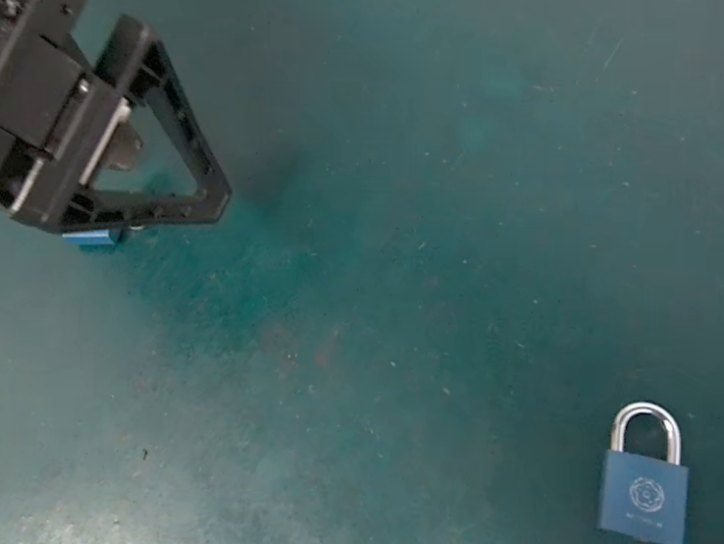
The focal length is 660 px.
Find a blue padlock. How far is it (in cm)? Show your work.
Position in the image: (644, 486)
Opposite edges: (641, 540), (650, 402)
Size in the image = √((650 − 641)² + (540 − 402)²) = 138 px
Actual size ≈ 4.4 cm
Depth = focal length × actual size / size in the image = 660 × 4.4 / 138 = 21.0 cm
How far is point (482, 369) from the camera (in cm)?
25.0
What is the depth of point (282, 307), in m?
0.279
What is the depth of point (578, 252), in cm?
25.7
